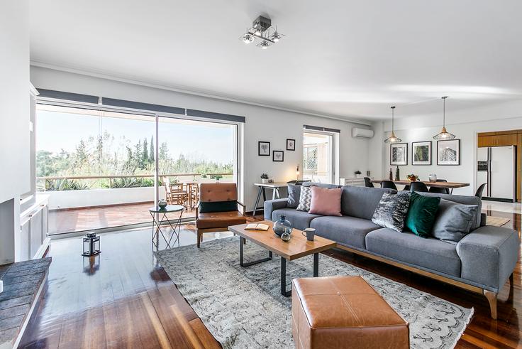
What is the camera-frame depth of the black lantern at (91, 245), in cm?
327.7
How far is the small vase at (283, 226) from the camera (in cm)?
255.1
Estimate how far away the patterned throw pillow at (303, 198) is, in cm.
391.8
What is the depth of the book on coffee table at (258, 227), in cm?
291.6
